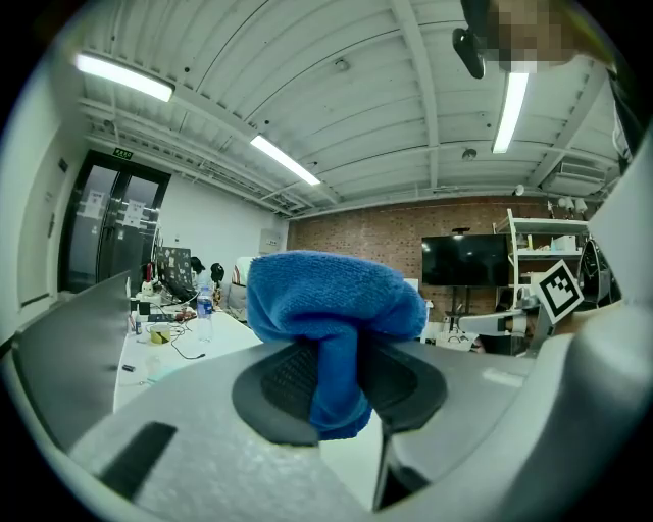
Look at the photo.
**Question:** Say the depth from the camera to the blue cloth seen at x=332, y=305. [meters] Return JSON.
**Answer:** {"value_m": 0.070}

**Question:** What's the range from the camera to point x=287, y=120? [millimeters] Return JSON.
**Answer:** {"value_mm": 1502}

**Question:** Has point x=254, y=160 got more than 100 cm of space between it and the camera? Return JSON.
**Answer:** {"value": true}

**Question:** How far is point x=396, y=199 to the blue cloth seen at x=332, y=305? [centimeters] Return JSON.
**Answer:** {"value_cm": 312.8}

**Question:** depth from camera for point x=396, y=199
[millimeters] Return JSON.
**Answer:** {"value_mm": 2704}

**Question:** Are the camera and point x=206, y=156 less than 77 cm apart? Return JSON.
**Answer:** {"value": false}

